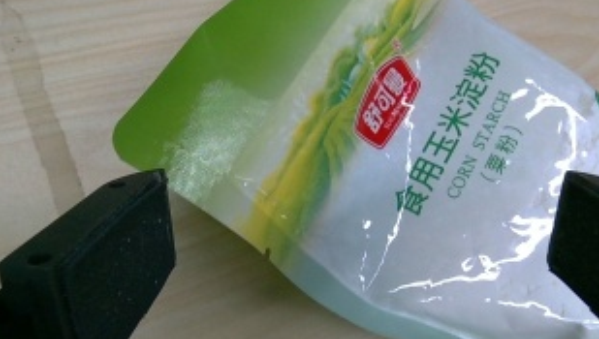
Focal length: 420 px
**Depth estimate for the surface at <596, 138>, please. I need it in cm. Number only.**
14.7

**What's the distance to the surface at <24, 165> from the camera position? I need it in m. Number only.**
0.152

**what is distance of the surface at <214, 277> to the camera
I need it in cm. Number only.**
15.4

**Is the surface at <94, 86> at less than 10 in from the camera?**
yes

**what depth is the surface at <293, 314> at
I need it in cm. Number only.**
15.5

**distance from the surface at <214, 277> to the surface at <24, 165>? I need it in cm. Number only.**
7.6

